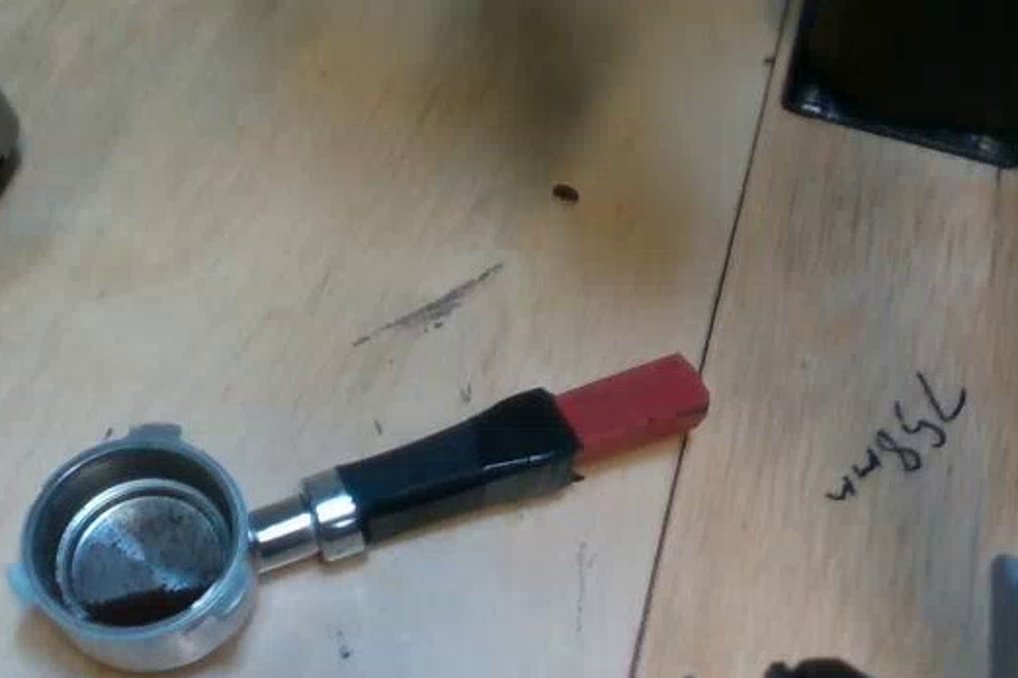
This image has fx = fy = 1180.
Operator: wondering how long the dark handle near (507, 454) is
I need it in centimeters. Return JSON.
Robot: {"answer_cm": 7.0}
